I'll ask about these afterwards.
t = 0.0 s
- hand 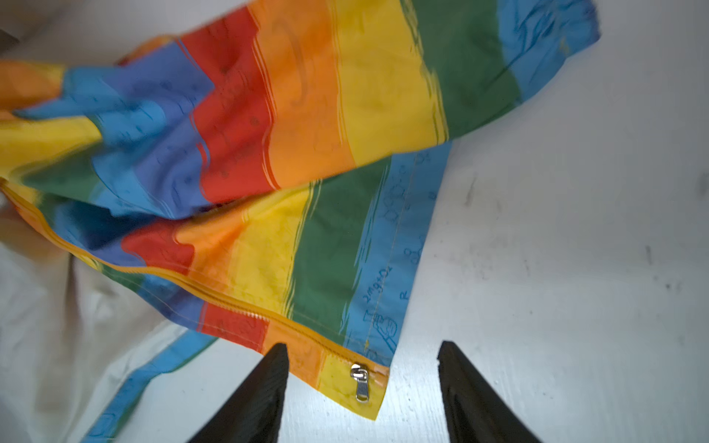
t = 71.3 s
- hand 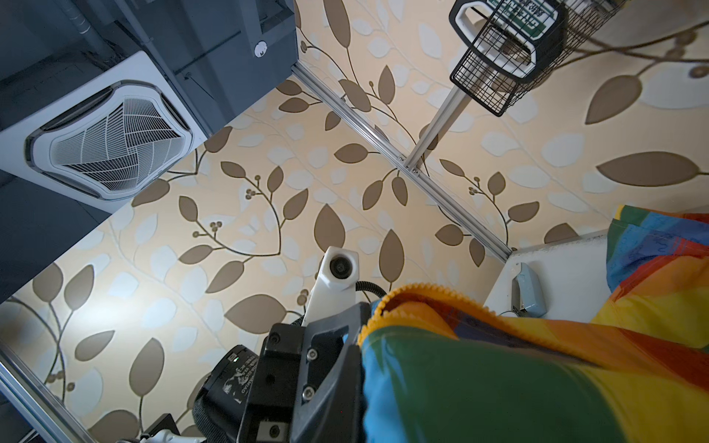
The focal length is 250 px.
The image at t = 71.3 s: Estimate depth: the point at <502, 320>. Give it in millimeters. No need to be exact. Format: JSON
{"result_mm": 111}
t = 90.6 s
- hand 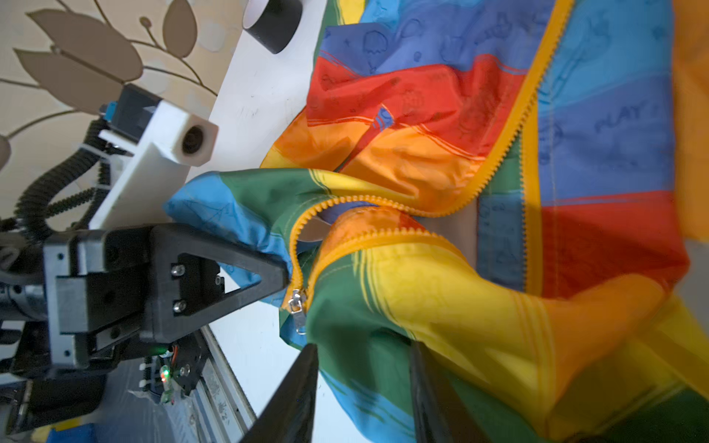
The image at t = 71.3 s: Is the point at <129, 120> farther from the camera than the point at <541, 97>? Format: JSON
{"result": true}
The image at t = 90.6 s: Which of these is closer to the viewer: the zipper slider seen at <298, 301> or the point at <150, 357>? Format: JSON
{"result": "zipper slider seen at <298, 301>"}
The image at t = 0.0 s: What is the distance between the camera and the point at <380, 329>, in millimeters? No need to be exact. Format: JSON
{"result_mm": 179}
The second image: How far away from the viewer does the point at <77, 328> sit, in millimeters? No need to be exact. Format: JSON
{"result_mm": 595}
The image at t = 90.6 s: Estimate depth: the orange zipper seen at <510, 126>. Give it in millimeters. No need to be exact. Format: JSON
{"result_mm": 153}
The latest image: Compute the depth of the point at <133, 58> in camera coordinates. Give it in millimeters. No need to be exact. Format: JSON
{"result_mm": 479}
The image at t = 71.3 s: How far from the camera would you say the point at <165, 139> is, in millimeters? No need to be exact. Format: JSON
{"result_mm": 1953}
